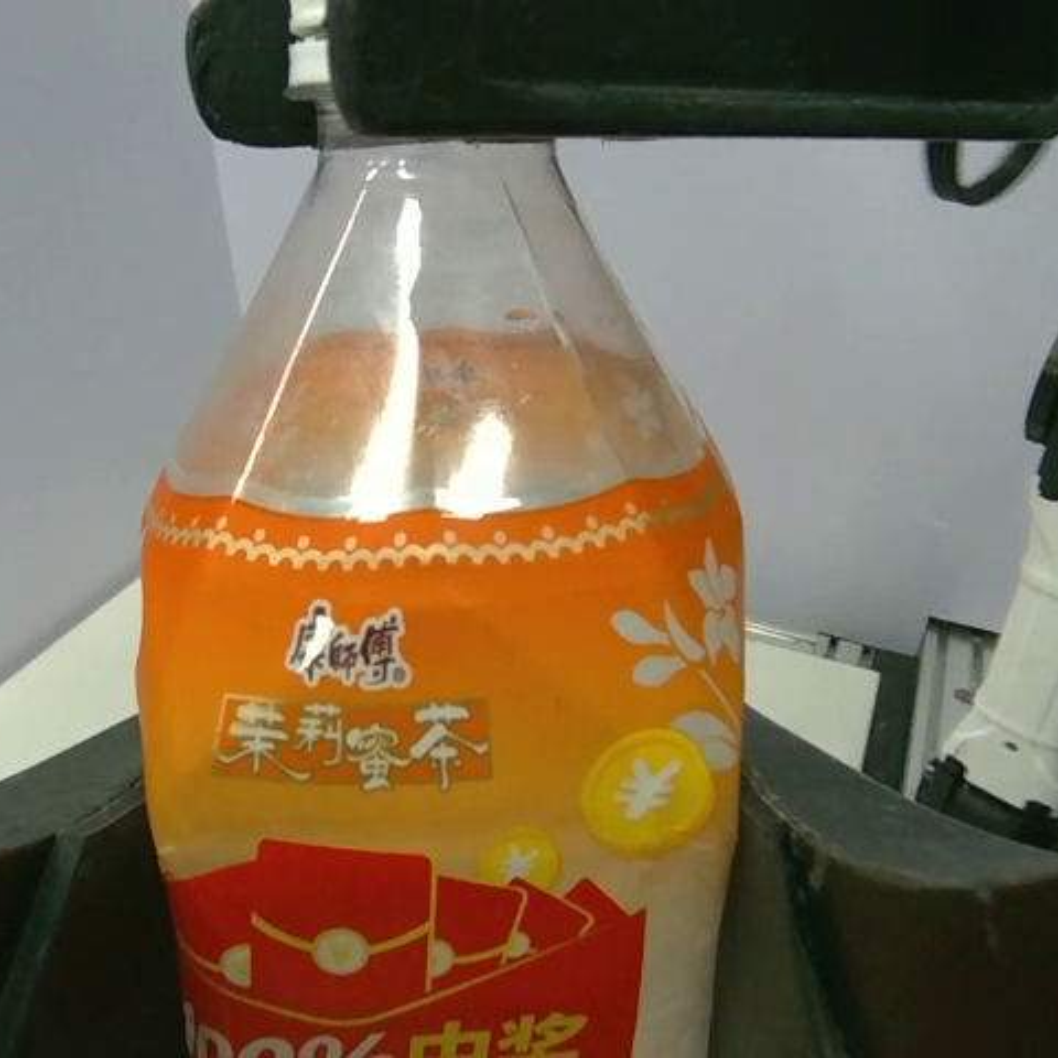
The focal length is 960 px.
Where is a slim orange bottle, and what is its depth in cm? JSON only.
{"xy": [444, 552], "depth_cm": 8.1}
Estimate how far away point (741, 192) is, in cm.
75.3
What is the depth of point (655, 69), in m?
0.084
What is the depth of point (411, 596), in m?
0.081
